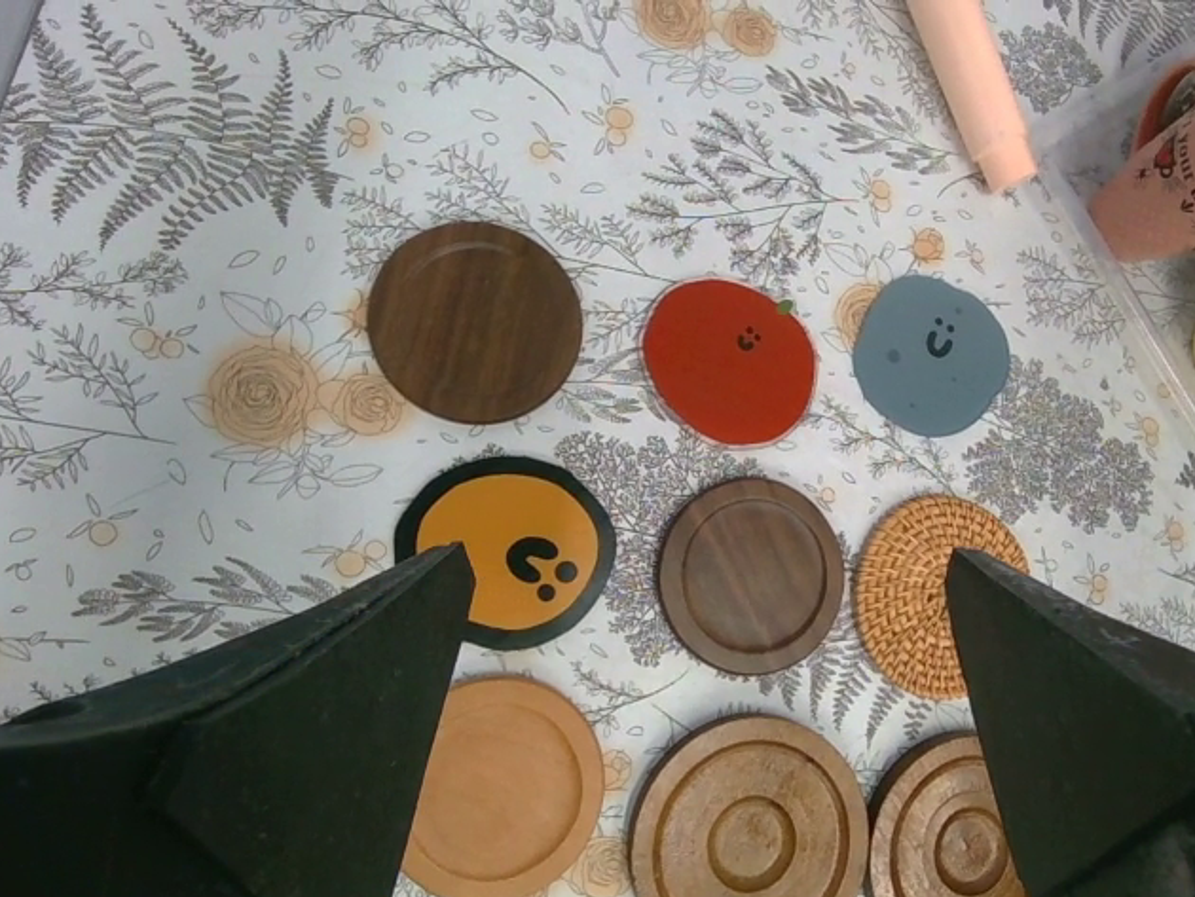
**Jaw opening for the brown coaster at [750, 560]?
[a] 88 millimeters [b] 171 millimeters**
a

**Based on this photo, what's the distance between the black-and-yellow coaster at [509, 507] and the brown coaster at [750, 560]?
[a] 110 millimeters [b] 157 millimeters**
a

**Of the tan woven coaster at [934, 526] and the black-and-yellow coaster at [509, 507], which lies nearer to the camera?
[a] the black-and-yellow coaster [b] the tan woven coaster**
a

